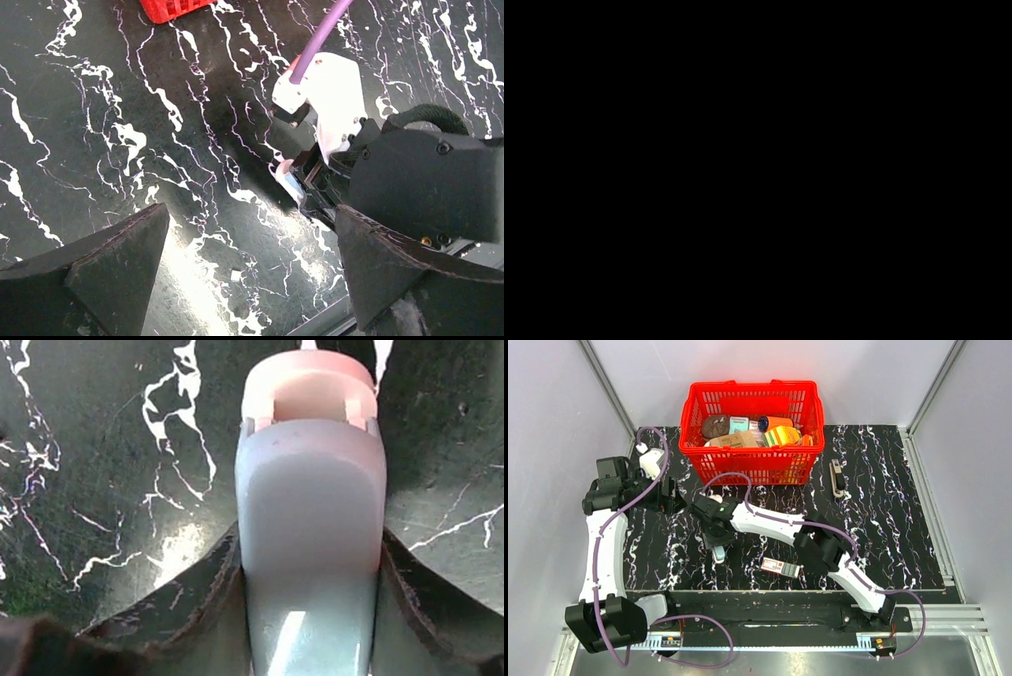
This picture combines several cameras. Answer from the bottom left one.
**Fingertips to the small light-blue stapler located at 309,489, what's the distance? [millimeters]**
Something like 53 mm.

